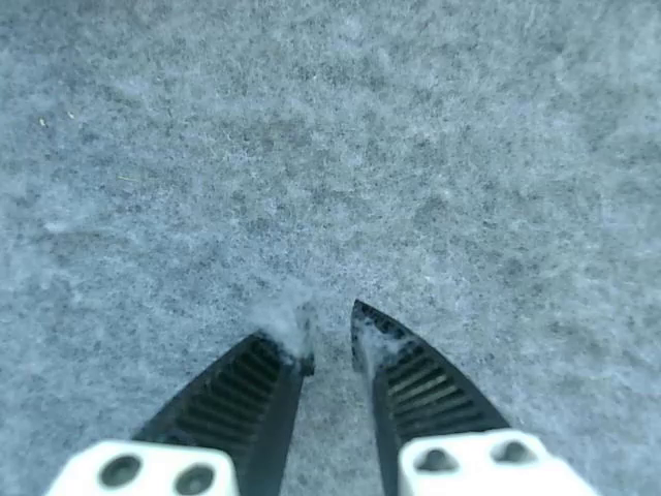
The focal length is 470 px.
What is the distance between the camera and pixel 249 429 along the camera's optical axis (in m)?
0.08

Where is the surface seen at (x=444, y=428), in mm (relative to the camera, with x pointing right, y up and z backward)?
(20, -32, -83)

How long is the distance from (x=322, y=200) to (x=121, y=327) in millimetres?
68

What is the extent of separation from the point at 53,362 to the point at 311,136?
98mm

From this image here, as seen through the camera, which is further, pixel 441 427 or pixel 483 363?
pixel 483 363

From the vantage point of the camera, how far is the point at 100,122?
0.14 meters

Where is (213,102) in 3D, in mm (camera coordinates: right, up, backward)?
(-34, 42, -136)

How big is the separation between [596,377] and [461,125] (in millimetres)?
80

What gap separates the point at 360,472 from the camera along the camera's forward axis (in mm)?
131

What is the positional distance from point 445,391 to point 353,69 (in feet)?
0.30

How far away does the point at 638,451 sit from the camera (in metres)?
0.13

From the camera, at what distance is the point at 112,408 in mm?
133

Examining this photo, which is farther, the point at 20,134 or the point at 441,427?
the point at 20,134

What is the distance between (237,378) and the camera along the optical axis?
96 millimetres

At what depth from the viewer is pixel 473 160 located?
0.13 meters

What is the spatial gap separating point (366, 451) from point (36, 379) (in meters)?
0.10

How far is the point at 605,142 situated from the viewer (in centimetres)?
13.3

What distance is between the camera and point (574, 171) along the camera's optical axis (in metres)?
0.13

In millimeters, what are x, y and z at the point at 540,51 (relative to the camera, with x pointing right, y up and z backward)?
(61, 56, -135)

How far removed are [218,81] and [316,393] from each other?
0.308 feet
